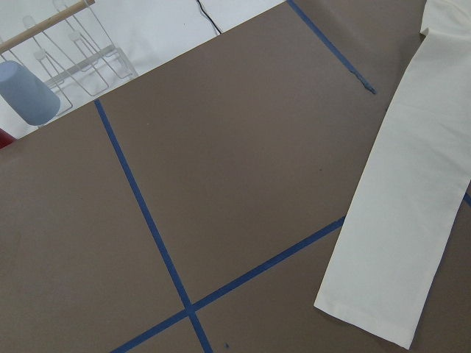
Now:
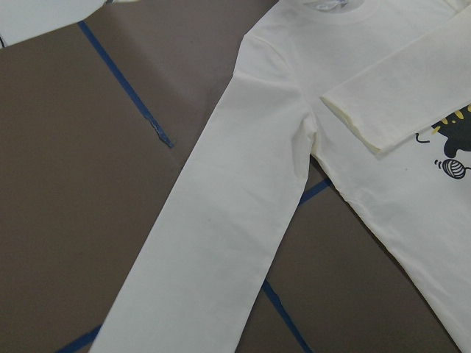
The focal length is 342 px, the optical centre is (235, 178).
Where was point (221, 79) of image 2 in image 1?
[411, 37]
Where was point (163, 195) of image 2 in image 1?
[375, 129]
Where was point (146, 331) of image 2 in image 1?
[376, 222]
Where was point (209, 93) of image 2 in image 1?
[401, 49]
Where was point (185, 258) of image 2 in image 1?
[398, 174]
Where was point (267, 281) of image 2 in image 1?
[467, 193]
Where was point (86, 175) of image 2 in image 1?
[314, 115]
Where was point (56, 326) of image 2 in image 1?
[311, 214]
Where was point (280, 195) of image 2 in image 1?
out of view
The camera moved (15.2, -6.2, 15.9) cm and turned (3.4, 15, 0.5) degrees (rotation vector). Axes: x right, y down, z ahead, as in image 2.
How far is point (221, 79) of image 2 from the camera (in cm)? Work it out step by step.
In image 1: (411, 37)
Lens distortion: small
Without the rotation = (411, 37) rotated by (-3.4, -15, -0.5) degrees = (306, 71)
Parallax in x = 306 - 221 = 85 px
Pixels from centre = 306 - 235 = 71 px
Depth = (focal length * move right - pixels from centre * move ahead) / parallax = (342 * 15.2 - 71 * 15.9) / 85 = (5198.4 - 1128.9) / 85 = 4069.5 / 85 = 47.9 cm
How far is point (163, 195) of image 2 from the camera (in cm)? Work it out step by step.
In image 1: (375, 129)
Lens distortion: small
Without the rotation = (375, 129) rotated by (-3.4, -15, -0.5) degrees = (278, 151)
Parallax in x = 278 - 163 = 115 px
Pixels from centre = 278 - 235 = 43 px
Depth = (focal length * move right - pixels from centre * move ahead) / parallax = (342 * 15.2 - 43 * 15.9) / 115 = (5198.4 - 683.7) / 115 = 4514.7 / 115 = 39.3 cm
